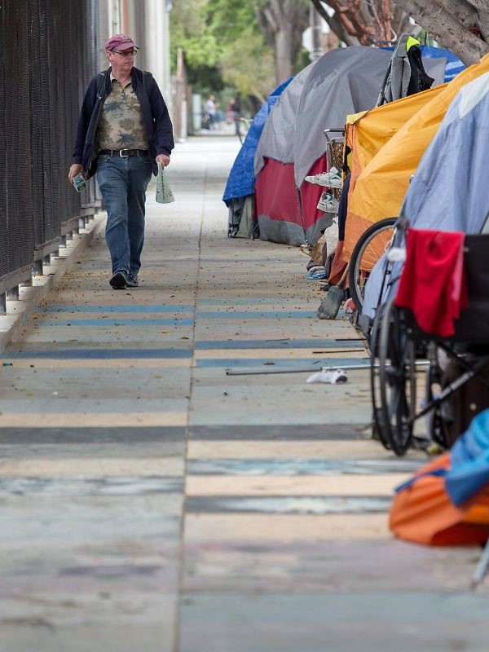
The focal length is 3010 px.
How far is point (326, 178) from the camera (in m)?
28.39
